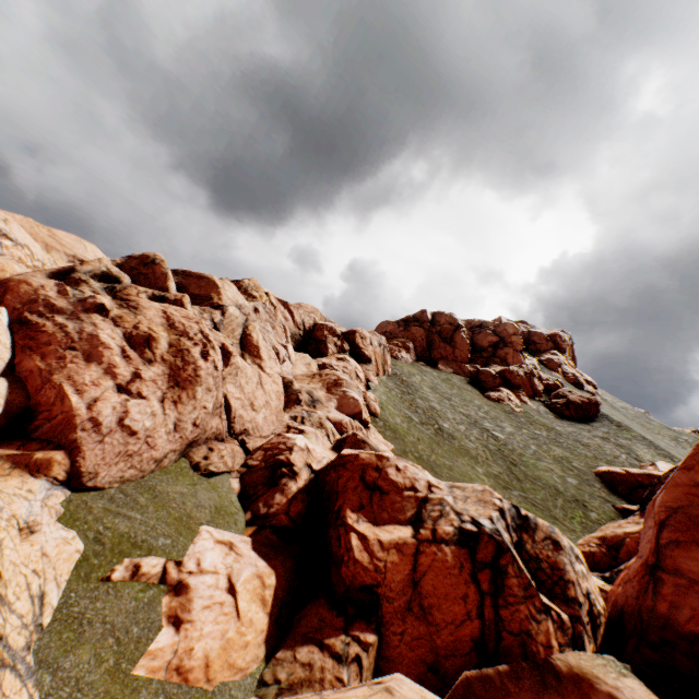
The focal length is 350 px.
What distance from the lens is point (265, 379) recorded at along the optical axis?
65.0 ft

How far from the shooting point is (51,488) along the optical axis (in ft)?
30.0

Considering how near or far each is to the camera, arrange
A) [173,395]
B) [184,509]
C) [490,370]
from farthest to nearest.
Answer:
1. [490,370]
2. [173,395]
3. [184,509]

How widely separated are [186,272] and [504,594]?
67.6 ft

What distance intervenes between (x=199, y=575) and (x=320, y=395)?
1839cm

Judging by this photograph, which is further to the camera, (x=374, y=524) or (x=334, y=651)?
(x=374, y=524)

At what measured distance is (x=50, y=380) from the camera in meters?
10.5

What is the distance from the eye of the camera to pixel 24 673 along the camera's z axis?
20.0 ft

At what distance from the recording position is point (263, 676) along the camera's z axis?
8.54 meters

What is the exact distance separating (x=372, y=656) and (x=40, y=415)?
11539 mm

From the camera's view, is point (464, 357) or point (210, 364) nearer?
point (210, 364)

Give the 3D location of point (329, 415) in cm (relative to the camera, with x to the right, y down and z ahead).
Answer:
(-145, 476, 2516)

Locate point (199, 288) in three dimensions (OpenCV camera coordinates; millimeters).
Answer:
(-8224, -3320, 19141)

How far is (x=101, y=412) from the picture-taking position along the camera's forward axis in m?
10.5

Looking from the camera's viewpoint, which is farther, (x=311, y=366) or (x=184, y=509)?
(x=311, y=366)

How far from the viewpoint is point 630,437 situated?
159 feet

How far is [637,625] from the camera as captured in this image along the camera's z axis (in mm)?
11828

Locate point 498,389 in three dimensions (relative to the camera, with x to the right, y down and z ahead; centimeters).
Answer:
(2402, 642, 5631)

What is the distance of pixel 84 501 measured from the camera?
9.45m

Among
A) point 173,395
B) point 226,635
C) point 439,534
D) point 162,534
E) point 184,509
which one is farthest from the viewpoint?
point 173,395

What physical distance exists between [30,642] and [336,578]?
23.4ft

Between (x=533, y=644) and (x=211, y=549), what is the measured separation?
974cm

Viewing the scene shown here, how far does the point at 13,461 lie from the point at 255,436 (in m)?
9.01
